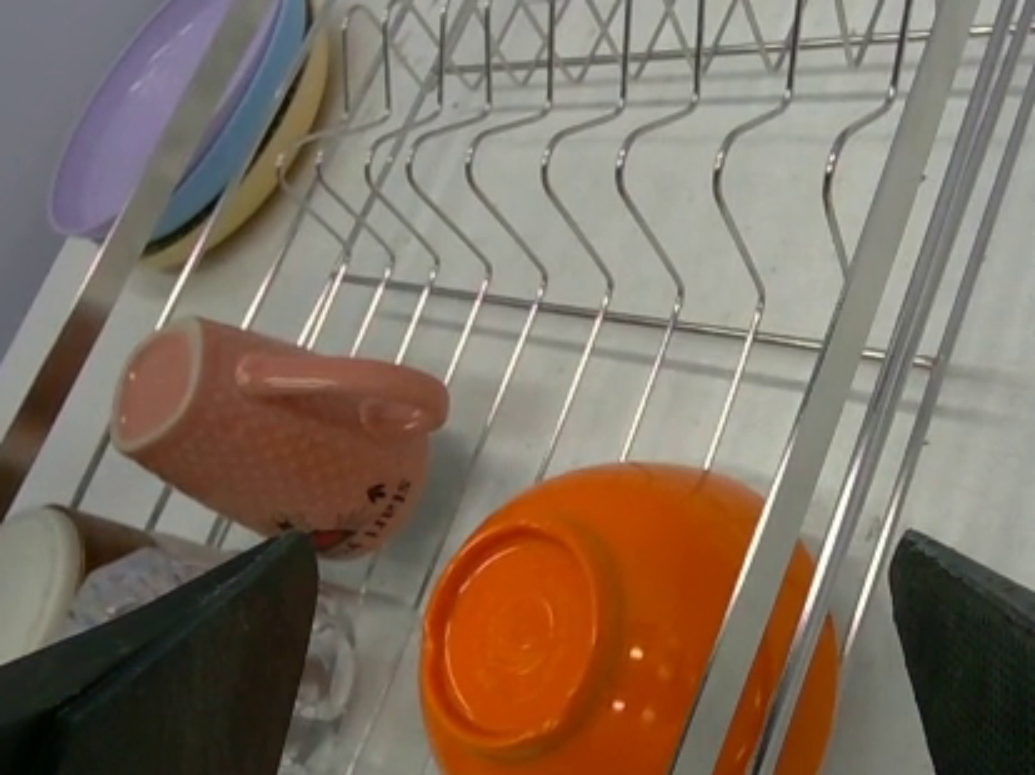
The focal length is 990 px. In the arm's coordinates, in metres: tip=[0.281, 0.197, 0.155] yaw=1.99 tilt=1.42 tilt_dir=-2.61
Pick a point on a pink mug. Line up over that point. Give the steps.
Pink mug: at (276, 433)
Where the gripper would land: (804, 643)
Offset right in the picture ≈ -0.156 m
Offset up in the picture ≈ 0.084 m
Picture right, in the arm's axes = (cos(yaw), sin(yaw)) = (cos(1.99), sin(1.99)) = (-0.407, 0.913)
Picture up, in the arm's axes = (-sin(yaw), cos(yaw)) = (-0.913, -0.407)
Move = offset right × picture right + offset up × picture up = -0.156 × (-0.407, 0.913) + 0.084 × (-0.913, -0.407) = (-0.013, -0.177) m
New position = tip + move = (0.281, 0.197) + (-0.013, -0.177) = (0.268, 0.020) m
Length of the move = √((-0.013)² + (-0.177)²) = 0.177 m
Lined up before moving (within 0.02 m)? 0.177 ≥ 0.02, so no
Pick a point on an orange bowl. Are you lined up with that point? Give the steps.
Orange bowl: at (576, 613)
Where the gripper would land: (804, 643)
Offset right in the picture ≈ -0.046 m
Offset up in the picture ≈ 0.010 m
Picture right, in the arm's axes = (cos(yaw), sin(yaw)) = (cos(1.99), sin(1.99)) = (-0.407, 0.913)
Picture up, in the arm's axes = (-sin(yaw), cos(yaw)) = (-0.913, -0.407)
Move = offset right × picture right + offset up × picture up = -0.046 × (-0.407, 0.913) + 0.010 × (-0.913, -0.407) = (0.010, -0.046) m
New position = tip + move = (0.281, 0.197) + (0.010, -0.046) = (0.291, 0.151) m
Length of the move = √(0.010² + (-0.046)²) = 0.047 m
Lined up (within 0.02 m)? 0.047 ≥ 0.02, so no
